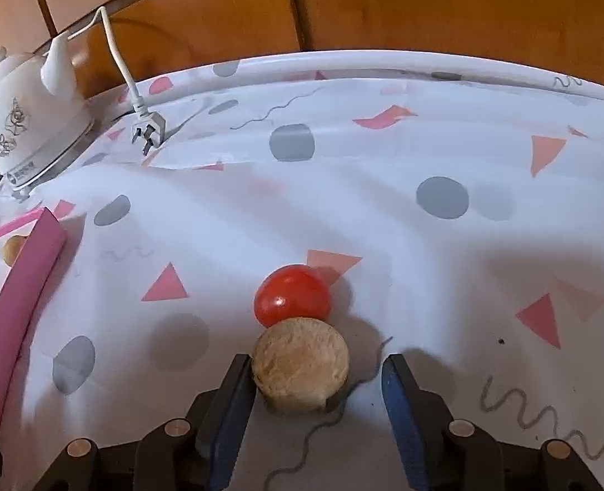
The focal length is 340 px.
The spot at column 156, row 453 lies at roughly 6cm from the camera.
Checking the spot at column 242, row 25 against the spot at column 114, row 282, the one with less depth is the spot at column 114, row 282.
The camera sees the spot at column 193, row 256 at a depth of 18cm.
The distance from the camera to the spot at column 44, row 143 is 30cm.
